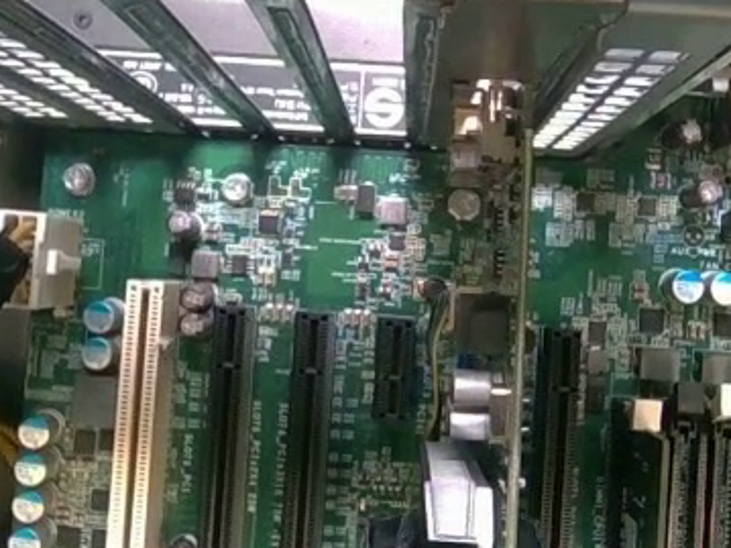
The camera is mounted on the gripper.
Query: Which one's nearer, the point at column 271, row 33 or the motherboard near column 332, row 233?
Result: The point at column 271, row 33 is closest.
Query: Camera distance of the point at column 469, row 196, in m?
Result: 0.203 meters from the camera.
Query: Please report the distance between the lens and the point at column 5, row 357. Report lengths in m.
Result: Its depth is about 0.206 meters.
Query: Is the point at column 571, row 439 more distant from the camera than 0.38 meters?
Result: no
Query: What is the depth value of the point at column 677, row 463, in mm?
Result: 196 millimeters, roughly.
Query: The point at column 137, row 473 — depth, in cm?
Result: It's 19.8 centimeters away.
